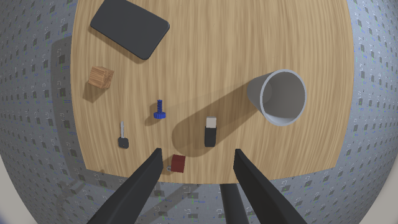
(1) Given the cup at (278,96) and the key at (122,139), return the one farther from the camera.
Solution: key
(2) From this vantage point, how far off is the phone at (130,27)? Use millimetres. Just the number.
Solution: 202
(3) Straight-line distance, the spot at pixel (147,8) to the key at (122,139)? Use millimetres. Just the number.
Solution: 232
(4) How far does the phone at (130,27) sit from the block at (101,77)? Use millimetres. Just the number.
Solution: 93
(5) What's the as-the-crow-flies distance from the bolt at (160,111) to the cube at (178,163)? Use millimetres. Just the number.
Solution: 91
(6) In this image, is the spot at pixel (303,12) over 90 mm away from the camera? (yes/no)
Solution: yes
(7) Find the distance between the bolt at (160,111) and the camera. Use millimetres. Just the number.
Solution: 229
